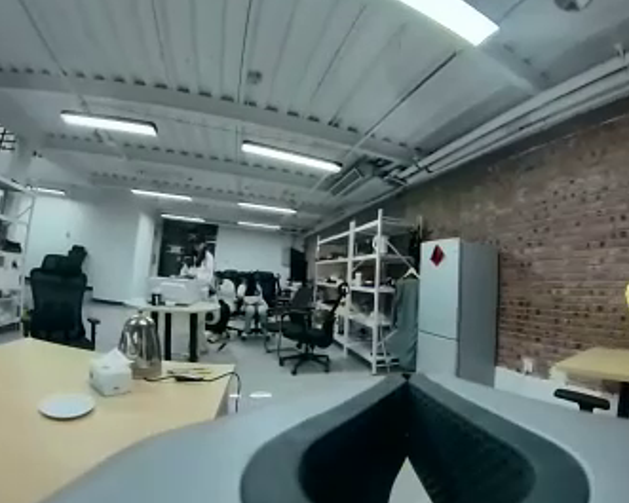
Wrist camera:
Input: What depth would a depth sensor at the camera report for the point at 346,317?
Output: Approximately 3.97 m
Input: Taking 3 m as the threshold, is the point at 213,228 beyond it from the camera? Answer yes or no.
Output: Yes
Input: the depth at the point at 293,238?
Output: Approximately 6.19 m
Input: Which one's further back, the point at 135,257 or the point at 215,154?
Output: The point at 135,257
Input: The point at 346,317 and the point at 158,236: distance?
Output: Approximately 4.14 m
Input: how far away is the point at 457,204 from the camera in this shot
Output: Approximately 2.84 m
